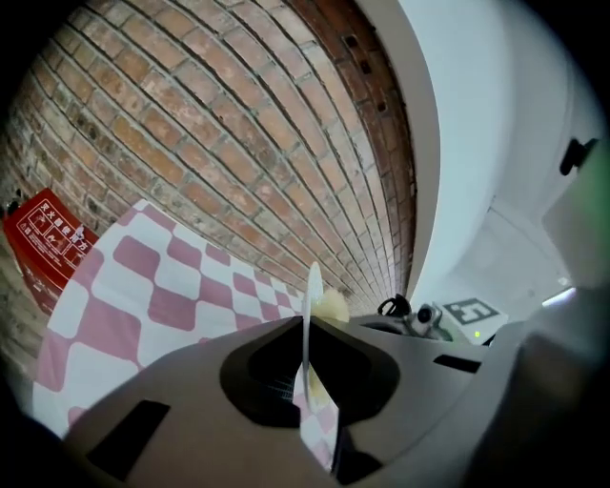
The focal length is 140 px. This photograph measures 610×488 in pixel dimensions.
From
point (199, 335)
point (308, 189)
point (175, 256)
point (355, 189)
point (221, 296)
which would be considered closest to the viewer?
point (199, 335)

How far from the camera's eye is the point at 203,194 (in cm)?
29.7

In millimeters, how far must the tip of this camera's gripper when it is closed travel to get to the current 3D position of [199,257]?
326

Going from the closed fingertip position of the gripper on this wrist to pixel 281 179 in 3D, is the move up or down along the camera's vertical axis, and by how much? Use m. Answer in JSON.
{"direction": "up", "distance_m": 0.216}

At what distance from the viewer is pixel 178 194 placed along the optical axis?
0.889ft

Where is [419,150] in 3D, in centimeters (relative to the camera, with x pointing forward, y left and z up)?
(33.2, -37.0, 29.7)

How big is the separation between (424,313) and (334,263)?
1.687 feet

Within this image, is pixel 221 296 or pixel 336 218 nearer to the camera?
pixel 221 296

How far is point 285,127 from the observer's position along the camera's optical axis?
0.270 m

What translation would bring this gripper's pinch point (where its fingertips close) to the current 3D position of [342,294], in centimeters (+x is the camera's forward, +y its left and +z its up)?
(77.6, -25.0, -27.3)

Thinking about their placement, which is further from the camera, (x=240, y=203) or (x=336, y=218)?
(x=336, y=218)

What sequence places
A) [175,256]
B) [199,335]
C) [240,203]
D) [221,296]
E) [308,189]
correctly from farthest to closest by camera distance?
[308,189], [240,203], [221,296], [175,256], [199,335]

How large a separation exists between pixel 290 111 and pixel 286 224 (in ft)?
0.975

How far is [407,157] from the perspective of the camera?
410 mm

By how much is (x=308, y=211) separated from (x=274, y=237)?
135 mm

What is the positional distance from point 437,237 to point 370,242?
1.277ft

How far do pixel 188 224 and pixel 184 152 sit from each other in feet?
0.597

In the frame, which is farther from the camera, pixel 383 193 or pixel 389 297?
pixel 389 297

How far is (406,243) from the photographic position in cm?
79.0

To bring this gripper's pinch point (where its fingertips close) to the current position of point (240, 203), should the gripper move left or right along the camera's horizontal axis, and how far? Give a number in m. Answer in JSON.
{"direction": "left", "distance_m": 0.167}

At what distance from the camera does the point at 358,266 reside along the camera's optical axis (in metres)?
0.737

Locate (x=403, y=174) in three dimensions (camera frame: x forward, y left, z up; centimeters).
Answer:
(45.6, -38.7, 26.6)

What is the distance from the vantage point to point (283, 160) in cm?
31.7

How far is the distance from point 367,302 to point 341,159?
4.156ft

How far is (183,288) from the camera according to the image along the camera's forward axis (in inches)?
8.79

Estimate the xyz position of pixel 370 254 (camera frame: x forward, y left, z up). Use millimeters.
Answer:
(703, -349, -53)

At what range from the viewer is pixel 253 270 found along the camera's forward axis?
0.477m
